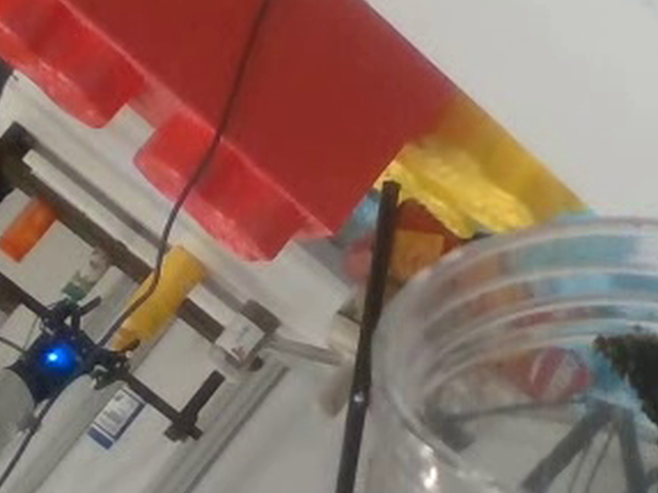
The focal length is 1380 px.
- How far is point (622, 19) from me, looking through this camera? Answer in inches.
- 20.9 in or so.
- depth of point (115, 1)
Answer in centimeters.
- I'd say 89.6 cm.
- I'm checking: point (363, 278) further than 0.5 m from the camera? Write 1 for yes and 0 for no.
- 1
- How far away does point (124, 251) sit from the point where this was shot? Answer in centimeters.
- I'd say 218.1 cm.
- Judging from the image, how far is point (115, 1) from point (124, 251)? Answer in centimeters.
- About 130.8 cm apart.
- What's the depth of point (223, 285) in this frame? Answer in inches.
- I'd estimate 79.9 in.
